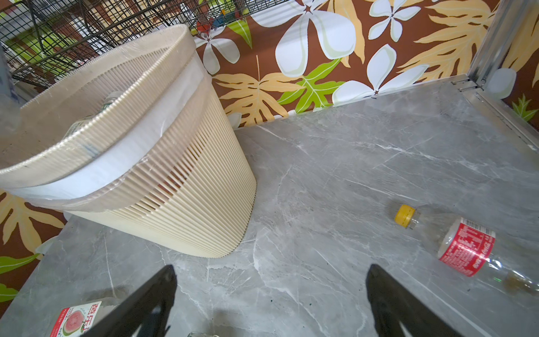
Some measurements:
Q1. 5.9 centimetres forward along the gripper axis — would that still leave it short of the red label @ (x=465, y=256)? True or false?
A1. True.

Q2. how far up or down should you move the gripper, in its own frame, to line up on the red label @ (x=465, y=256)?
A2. Go 10.0 centimetres down.

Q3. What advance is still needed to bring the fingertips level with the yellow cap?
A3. Something like 16.1 centimetres.

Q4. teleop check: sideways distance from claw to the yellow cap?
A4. 20.2 centimetres to the right, more or less.

